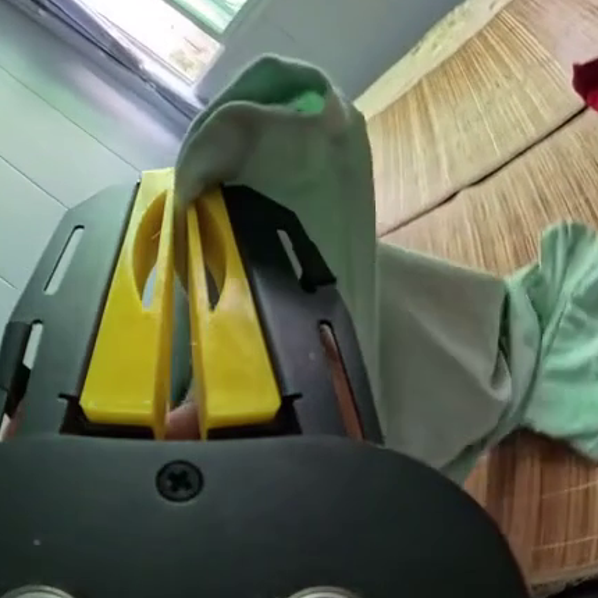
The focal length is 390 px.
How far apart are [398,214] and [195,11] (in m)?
2.701

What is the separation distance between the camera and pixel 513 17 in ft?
3.718

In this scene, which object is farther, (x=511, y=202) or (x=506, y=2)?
(x=506, y=2)

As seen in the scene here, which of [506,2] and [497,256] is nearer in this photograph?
[497,256]

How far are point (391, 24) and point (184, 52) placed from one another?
185.3 cm

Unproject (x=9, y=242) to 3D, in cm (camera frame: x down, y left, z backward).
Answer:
(-27.5, 186.0, -203.1)

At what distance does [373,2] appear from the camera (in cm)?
226.9

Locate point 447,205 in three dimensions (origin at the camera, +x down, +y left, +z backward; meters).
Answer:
(-0.241, -0.430, -1.074)

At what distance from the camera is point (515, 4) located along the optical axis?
1.152m

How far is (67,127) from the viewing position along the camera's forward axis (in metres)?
2.479

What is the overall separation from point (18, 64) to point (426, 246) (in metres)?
3.371

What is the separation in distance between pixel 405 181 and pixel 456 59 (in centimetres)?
63.8

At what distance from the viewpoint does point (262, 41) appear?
8.577ft

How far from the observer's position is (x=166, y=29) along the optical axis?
271.6cm

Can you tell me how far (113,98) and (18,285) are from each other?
6.440 feet

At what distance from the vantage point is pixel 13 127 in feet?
7.018

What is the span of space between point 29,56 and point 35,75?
9.50 inches

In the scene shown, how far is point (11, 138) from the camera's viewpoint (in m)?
2.123

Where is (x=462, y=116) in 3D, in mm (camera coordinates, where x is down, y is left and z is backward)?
(-562, -581, -1183)

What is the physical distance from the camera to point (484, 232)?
91.9 cm
